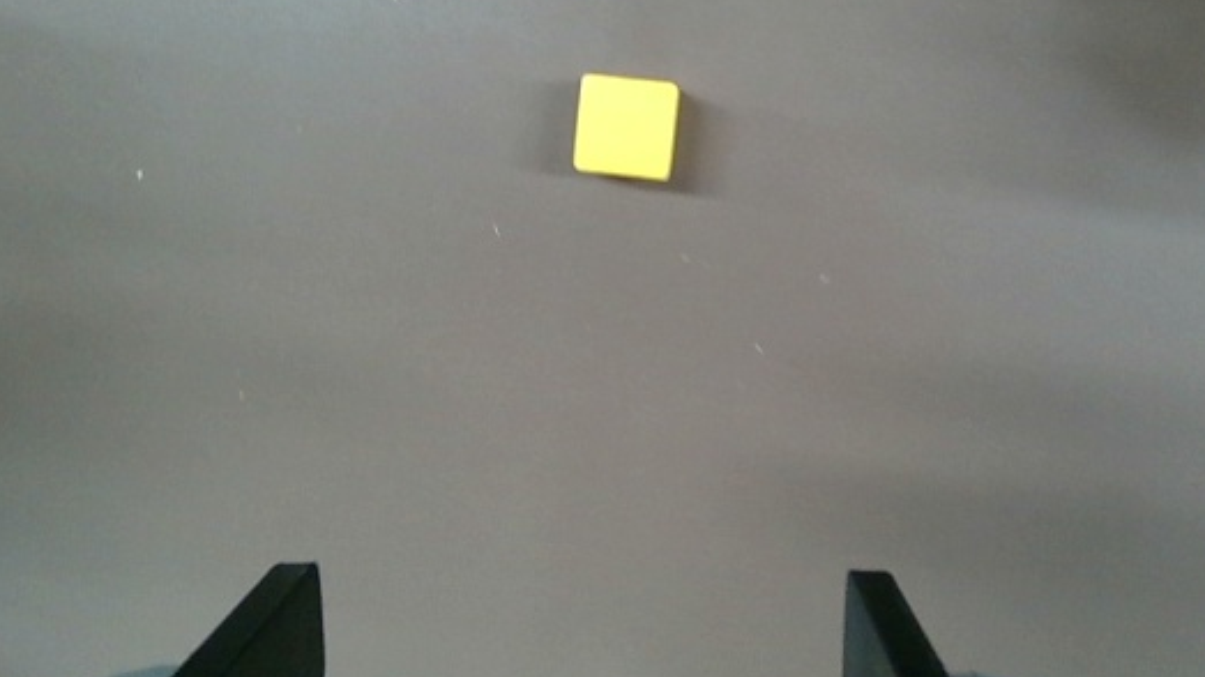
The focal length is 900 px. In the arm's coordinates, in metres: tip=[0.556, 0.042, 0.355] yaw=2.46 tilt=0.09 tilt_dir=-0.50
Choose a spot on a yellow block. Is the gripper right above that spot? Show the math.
Yellow block: at (627, 113)
Where the gripper would land: (679, 290)
Error right in the image ≈ -0.024 m
Error up in the image ≈ 0.099 m
Image right, in the arm's axes = (cos(yaw), sin(yaw)) = (cos(2.46), sin(2.46)) = (-0.777, 0.630)
Image up, in the arm's axes = (-sin(yaw), cos(yaw)) = (-0.630, -0.777)
Move = error right · image right + error up · image up = -0.024 · (-0.777, 0.630) + 0.099 · (-0.630, -0.777) = (-0.044, -0.092) m
Target = tip + move = (0.556, 0.042) + (-0.044, -0.092) = (0.512, -0.050) m
Distance to move = √((-0.044)² + (-0.092)²) = 0.102 m
Lined up (within 0.02 m)? 0.102 ≥ 0.02, so no
